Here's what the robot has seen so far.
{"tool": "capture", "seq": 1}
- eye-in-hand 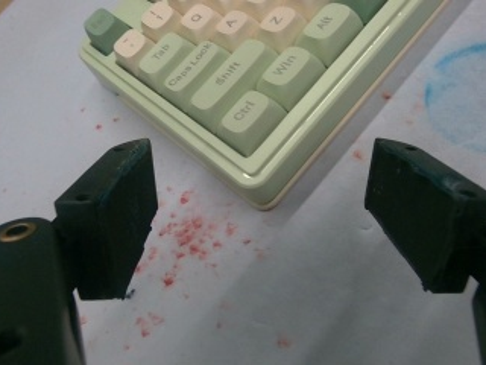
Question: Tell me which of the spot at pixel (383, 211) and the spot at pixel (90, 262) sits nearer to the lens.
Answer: spot at pixel (90, 262)

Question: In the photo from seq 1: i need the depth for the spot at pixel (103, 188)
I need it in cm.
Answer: 7.9

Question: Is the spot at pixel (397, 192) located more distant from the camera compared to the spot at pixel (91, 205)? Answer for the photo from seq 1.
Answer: yes

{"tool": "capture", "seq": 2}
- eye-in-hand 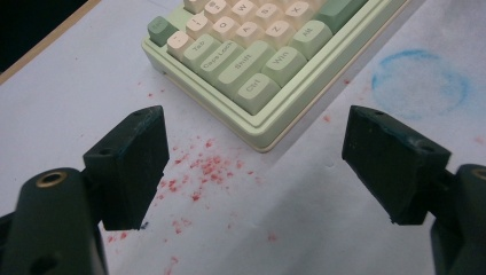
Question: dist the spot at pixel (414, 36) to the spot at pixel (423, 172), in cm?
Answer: 22.8

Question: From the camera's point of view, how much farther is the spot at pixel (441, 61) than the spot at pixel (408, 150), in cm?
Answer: 14.3

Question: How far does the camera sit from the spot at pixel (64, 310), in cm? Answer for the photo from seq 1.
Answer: 5.4

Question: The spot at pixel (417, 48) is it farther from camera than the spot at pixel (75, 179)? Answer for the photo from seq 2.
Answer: yes

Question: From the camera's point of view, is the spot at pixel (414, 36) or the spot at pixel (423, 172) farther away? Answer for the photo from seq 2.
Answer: spot at pixel (414, 36)

